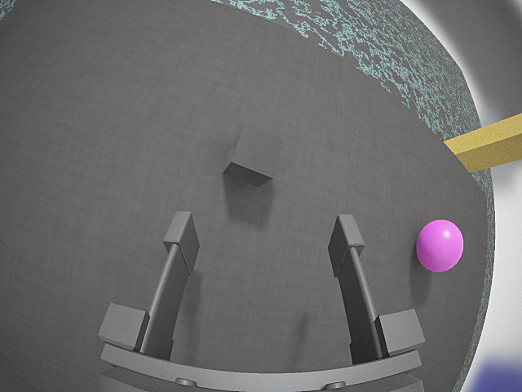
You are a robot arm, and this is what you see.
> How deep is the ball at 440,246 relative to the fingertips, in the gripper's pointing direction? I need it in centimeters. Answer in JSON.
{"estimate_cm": 2.9}
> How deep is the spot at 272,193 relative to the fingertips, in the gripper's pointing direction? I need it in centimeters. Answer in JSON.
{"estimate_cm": 4.4}
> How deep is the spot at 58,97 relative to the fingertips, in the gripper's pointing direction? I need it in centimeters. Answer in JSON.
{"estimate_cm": 4.2}
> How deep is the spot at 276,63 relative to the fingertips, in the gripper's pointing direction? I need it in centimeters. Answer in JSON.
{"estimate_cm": 12.2}
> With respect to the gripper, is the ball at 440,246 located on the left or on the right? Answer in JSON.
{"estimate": "right"}
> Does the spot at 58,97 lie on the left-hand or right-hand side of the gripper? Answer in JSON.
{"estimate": "left"}
